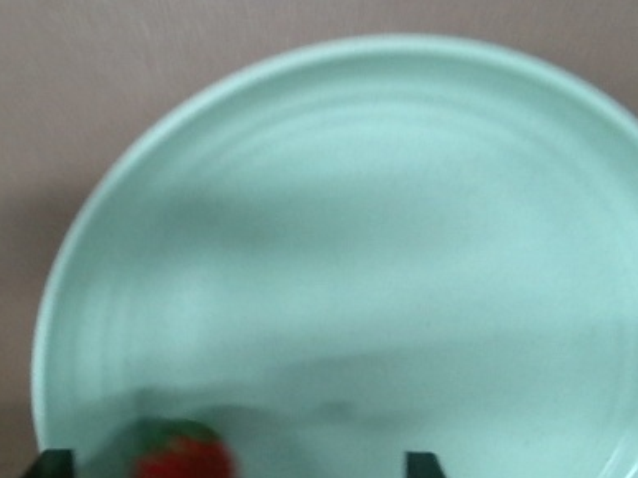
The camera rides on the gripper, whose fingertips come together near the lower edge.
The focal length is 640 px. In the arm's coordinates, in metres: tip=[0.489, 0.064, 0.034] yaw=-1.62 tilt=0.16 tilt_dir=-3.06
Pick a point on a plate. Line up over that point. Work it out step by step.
Plate: pixel (440, 241)
Spot straight below the gripper: (244, 403)
Gap right in the picture: about 0.060 m
Gap up in the picture: about 0.050 m
Picture right, in the arm's axes = (cos(yaw), sin(yaw)) = (cos(-1.62), sin(-1.62)) = (-0.049, -0.999)
Picture up, in the arm's axes = (-sin(yaw), cos(yaw)) = (0.999, -0.049)
Move = gap right * picture right + gap up * picture up = 0.060 * (-0.049, -0.999) + 0.050 * (0.999, -0.049) = (0.047, -0.062) m
Goal = tip + move = (0.489, 0.064) + (0.047, -0.062) = (0.536, 0.002) m
Distance to move = sqrt(0.047^2 + (-0.062)^2) = 0.078 m
Lined up already (within 0.02 m)? 0.078 >= 0.02, so no
